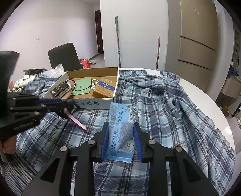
In this image, the depth of the pink strip near x=75, y=119 is roughly 179mm.
In this image, the depth of the plaid shirt near x=158, y=105 is roughly 232mm.
In this image, the depth of the blue packet near x=121, y=128 is roughly 102mm.
In this image, the depth of the spot at pixel x=47, y=51 is roughly 1258mm.
In this image, the depth of the spot at pixel x=82, y=42 is roughly 2414mm.
In this image, the depth of the spot at pixel x=176, y=63 is roughly 781mm.
Of the spot at pixel x=134, y=85 and the spot at pixel x=93, y=34, the camera is farther from the spot at pixel x=93, y=34.
